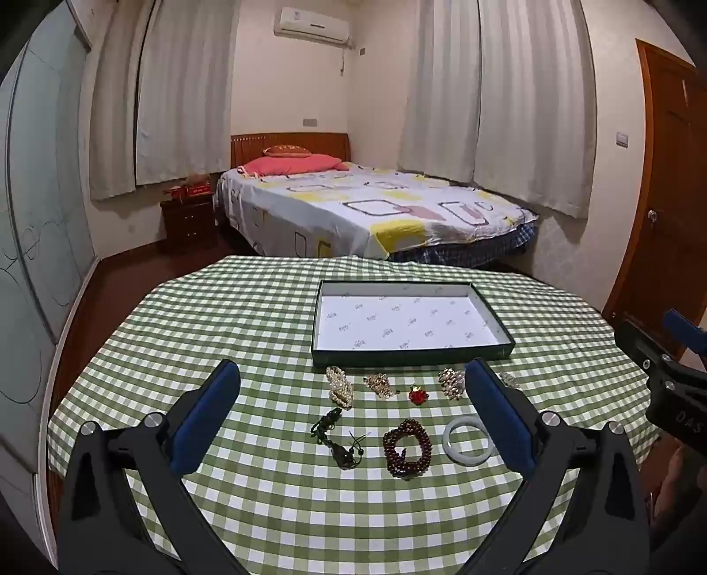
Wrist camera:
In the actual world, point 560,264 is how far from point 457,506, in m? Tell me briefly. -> Point 560,264 and point 457,506 are 1.866 metres apart.
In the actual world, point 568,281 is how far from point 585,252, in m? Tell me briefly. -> Point 568,281 and point 585,252 are 0.248 metres apart.
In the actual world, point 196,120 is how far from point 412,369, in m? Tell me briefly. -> Point 196,120 and point 412,369 are 2.544 metres apart.
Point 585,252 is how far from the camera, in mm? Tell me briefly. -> From the viewpoint of this photo, point 585,252 is 1293 millimetres away.
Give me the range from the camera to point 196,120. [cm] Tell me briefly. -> In this image, the depth of point 196,120 is roughly 176.6 centimetres.
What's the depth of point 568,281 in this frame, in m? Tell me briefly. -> Point 568,281 lies at roughly 1.447 metres from the camera.
